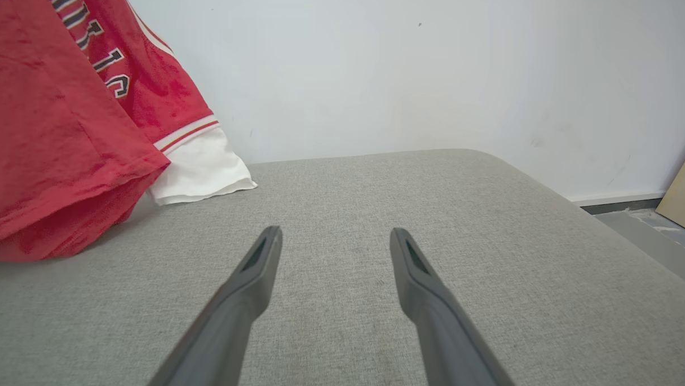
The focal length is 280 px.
how far away is the surface at (223,297) from the camera in this shot
Measure in cm. Number only.
Answer:
7.2
At what distance from the camera does the surface at (224,257) appear? Measure in cm. Number only.
Answer:
24.2
Find the depth of the surface at (387,210). Measure in cm. Number only.
Answer:
30.2
